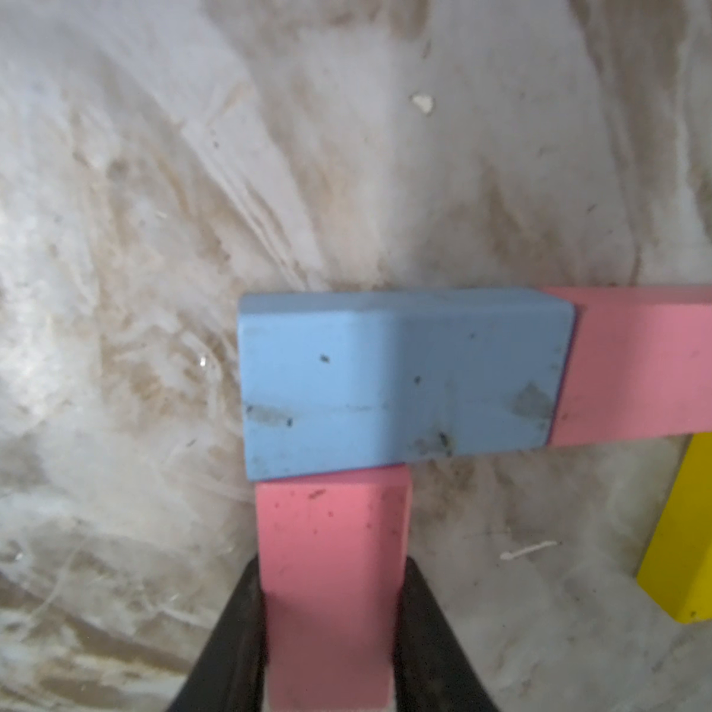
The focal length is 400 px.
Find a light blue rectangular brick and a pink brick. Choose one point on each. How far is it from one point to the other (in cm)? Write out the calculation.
Light blue rectangular brick: at (382, 377), depth ≈ 7.0 cm
Pink brick: at (330, 520), depth ≈ 7.5 cm
Offset across the image ≈ 2.7 cm
Depth offset = 7.5 - 7.0 = 0.5 cm
Distance = sqrt(offset across the image^2 + depth offset^2) = sqrt(2.7^2 + 0.5^2) = 2.7 cm
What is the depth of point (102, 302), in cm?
7.0
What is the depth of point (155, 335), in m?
0.074
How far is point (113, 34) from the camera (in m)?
0.058
